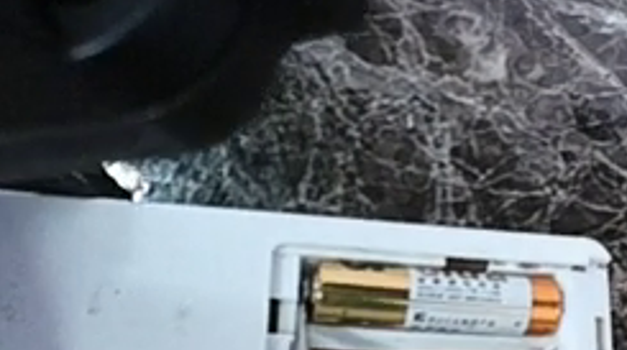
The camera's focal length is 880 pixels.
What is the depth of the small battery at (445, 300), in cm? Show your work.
Physical size ≈ 4.4 cm
Edges: (310, 292), (560, 307)
Apparent size = √((560 − 310)² + (307 − 292)²) = 250 px
Distance from the camera = focal length × physical size / apparent size = 880 × 4.4 / 250 = 15.5 cm
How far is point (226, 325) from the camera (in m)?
0.139
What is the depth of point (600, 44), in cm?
19.5
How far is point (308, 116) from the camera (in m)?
0.198
